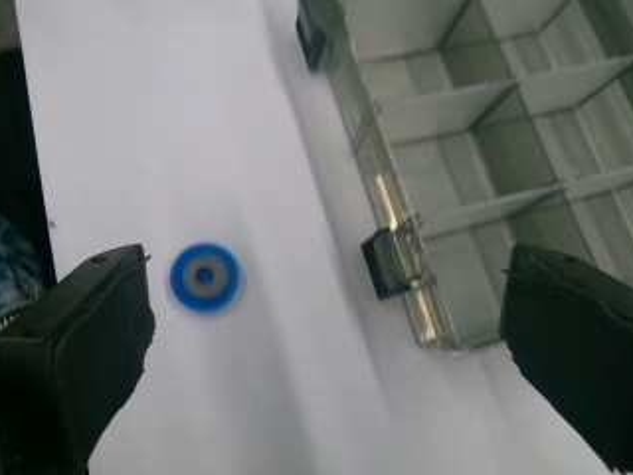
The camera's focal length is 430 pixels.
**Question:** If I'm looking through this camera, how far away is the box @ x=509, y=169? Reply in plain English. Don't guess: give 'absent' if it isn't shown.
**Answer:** The box @ x=509, y=169 sits about 7.9 in away.

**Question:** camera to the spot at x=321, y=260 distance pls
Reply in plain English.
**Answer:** Roughly 7.6 in from the viewpoint.

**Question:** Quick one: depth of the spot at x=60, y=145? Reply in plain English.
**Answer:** It's about 7.4 in away.

